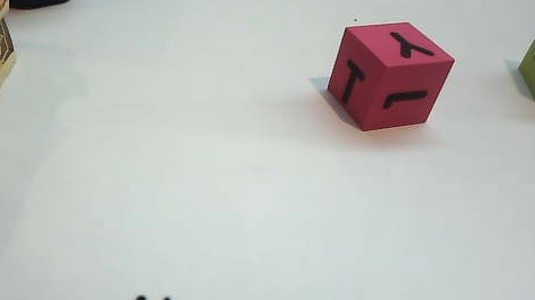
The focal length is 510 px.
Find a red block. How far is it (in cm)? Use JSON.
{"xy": [389, 75], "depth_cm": 31.1}
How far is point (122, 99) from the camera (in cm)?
34.0
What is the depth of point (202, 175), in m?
0.290
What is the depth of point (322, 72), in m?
0.390
